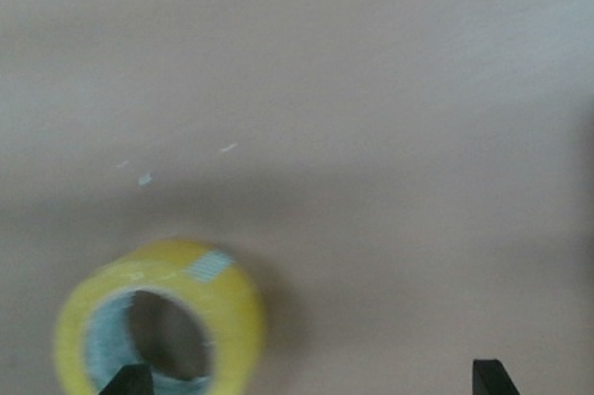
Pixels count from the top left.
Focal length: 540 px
teleop check: sideways distance from claw to the tape? Measure in cm. Roughly is fine.
left by 7 cm
I need the approach-axis distance from the fingertips to the tape. Measure in cm. Roughly is fine.
11 cm
